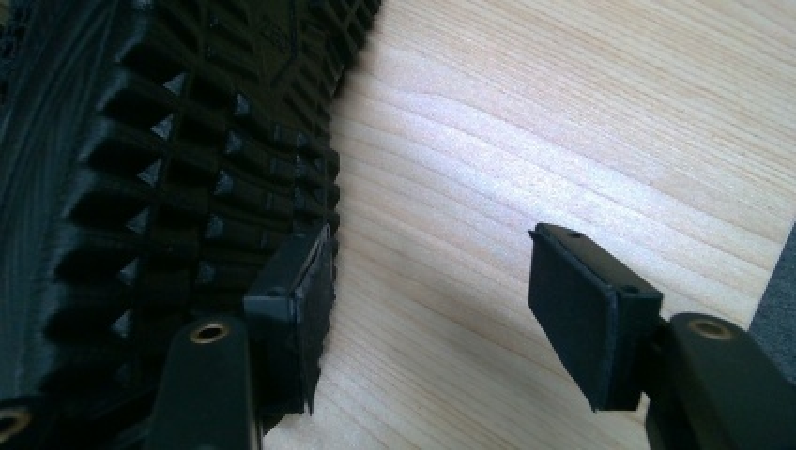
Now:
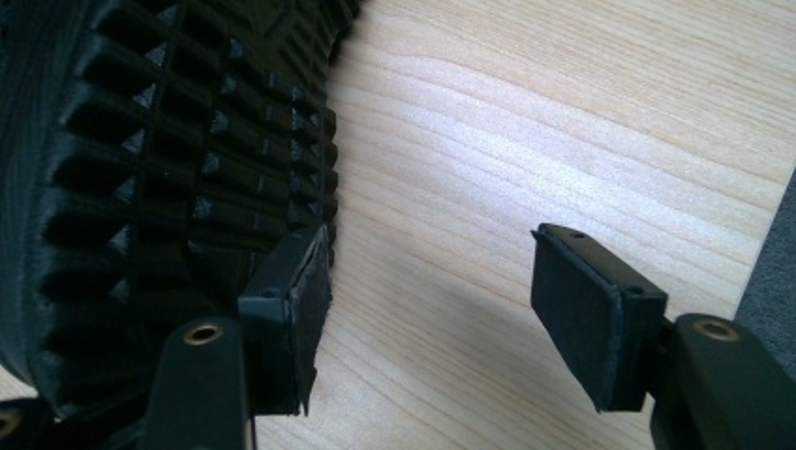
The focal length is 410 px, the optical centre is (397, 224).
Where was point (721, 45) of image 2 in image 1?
[726, 98]
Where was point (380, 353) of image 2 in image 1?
[377, 398]
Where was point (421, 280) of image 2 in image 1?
[420, 325]
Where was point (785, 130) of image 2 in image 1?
[785, 188]
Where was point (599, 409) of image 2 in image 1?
on the gripper
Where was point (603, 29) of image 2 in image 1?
[610, 74]
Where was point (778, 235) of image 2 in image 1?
[773, 293]
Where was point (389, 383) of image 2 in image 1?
[386, 429]
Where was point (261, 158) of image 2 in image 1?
[265, 212]
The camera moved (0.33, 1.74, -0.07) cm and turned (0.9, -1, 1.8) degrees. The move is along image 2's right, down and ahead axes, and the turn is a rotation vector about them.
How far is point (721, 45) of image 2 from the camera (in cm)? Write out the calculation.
Same point in image 1: (726, 98)
Lens distortion: small
Corrected for the turn = (726, 98) rotated by (-0.9, 1, -1.8) degrees = (732, 93)
Parallax in y = 93 - 45 = 48 px
Pixels from centre = 93 - 224 = -131 px
Depth = (focal length * move down - pixels from centre * move ahead) / parallax = (410 * 1.74 - (-131) * (-0.07)) / 48 = (713.4 - 9.17) / 48 = 704.23 / 48 = 14.7 cm
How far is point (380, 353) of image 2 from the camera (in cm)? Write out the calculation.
Same point in image 1: (377, 398)
Lens distortion: small
Corrected for the turn = (377, 398) rotated by (-0.9, 1, -1.8) degrees = (390, 406)
Parallax in y = 406 - 353 = 53 px
Pixels from centre = 406 - 224 = 182 px
Depth = (focal length * move down - pixels from centre * move ahead) / parallax = (410 * 1.74 - 182 * (-0.07)) / 53 = (713.4 - (-12.74)) / 53 = 726.14 / 53 = 13.7 cm
